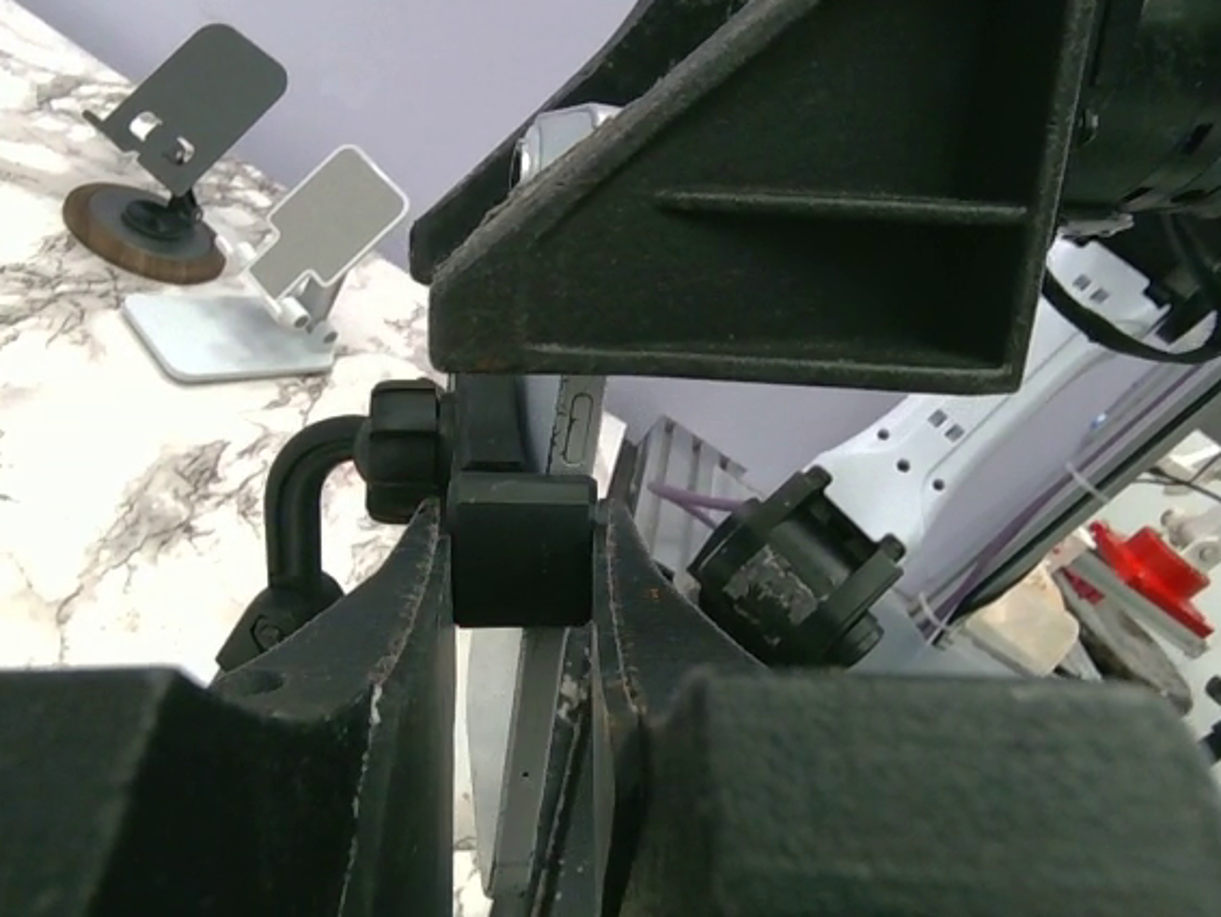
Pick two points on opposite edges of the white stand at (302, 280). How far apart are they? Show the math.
Physical size ≈ 15.5 cm
Opposite edges: (168, 375), (408, 206)
Apparent size = sqrt((408 - 168)^2 + (375 - 206)^2) = 294 px
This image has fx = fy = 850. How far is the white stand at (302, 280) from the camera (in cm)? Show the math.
Distance from the camera = focal length * physical size / apparent size = 850 * 15.5 / 294 = 44.8 cm
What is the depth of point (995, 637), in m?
0.779
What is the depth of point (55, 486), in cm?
35.2
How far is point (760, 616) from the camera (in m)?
0.398
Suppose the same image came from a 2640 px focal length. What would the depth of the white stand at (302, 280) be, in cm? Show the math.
Distance from the camera = focal length * physical size / apparent size = 2640 * 15.5 / 294 = 139.2 cm
